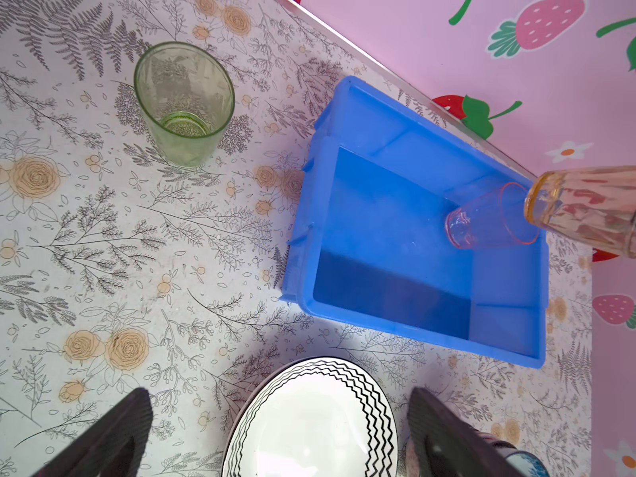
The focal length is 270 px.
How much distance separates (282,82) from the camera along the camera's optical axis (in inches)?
15.01

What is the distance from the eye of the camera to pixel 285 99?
1.242 feet

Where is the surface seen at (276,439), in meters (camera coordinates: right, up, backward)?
(-0.047, -0.211, -0.288)

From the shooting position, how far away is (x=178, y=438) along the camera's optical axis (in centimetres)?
25.5

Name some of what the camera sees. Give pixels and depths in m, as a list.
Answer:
- plate (307, 429): 0.307 m

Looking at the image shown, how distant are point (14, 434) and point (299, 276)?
0.286 meters

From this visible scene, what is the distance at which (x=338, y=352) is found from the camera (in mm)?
359

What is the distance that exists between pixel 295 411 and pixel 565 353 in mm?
600

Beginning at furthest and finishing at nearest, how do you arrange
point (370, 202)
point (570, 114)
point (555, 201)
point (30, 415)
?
point (570, 114)
point (370, 202)
point (555, 201)
point (30, 415)

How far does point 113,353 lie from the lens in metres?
0.239

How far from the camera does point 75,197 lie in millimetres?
244

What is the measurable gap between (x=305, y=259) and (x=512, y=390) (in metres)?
0.493

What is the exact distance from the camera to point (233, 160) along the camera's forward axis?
1.080ft

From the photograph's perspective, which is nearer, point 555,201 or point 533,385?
point 555,201

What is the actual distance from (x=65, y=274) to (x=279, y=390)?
9.69 inches

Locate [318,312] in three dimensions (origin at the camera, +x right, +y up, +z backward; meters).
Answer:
(-0.001, -0.064, -0.245)

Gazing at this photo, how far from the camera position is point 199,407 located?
26.9cm

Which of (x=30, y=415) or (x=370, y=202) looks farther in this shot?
(x=370, y=202)
